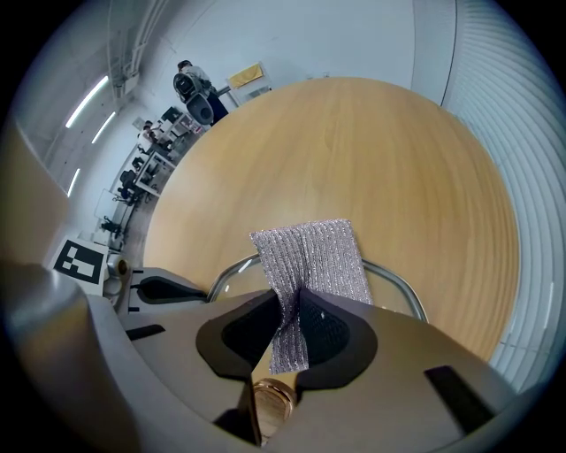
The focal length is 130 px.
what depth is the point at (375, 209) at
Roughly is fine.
14 centimeters
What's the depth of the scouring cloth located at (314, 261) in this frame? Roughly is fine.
11 centimeters
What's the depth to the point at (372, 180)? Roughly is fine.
15 centimeters
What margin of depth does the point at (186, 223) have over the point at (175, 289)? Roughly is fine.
13 centimeters
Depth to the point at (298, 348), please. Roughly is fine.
9 centimeters
